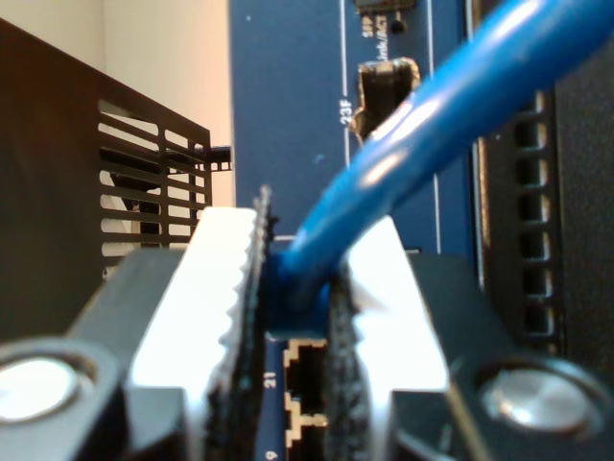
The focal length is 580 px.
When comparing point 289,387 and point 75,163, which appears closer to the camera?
point 289,387

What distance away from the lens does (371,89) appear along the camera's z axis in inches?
4.81

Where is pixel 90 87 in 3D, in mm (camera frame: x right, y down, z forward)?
(-158, -99, 415)

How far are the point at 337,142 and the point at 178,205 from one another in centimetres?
48.7

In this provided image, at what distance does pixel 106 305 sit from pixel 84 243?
13.55 inches

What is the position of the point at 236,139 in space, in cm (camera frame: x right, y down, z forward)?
(-1.7, -2.0, 12.9)

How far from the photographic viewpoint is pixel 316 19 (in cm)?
12.6

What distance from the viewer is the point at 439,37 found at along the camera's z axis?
12.1 cm

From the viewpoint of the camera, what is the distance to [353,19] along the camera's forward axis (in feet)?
0.409

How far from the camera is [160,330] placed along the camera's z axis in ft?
0.244

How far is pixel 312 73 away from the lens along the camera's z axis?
0.126 metres

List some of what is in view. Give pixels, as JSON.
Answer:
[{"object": "cable", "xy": [451, 95]}]

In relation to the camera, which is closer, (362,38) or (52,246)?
(362,38)

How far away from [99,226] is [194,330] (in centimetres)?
37.0

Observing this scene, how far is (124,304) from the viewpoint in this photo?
0.261 ft

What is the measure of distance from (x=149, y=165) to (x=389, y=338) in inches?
18.90

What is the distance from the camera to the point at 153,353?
7.0cm

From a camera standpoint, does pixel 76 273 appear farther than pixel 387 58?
Yes
